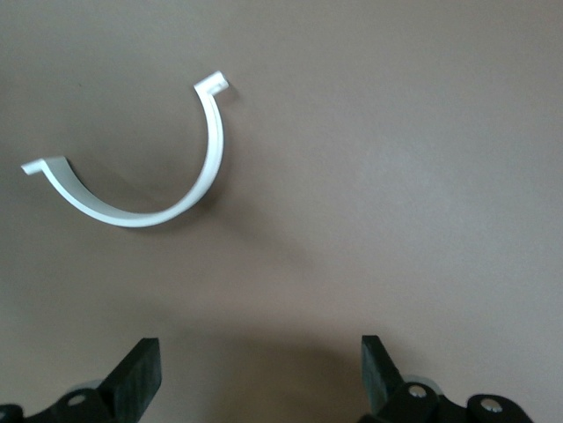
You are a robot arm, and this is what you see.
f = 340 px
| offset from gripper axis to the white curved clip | left: 19.2 cm, then up: 9.2 cm |
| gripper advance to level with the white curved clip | 14.3 cm |
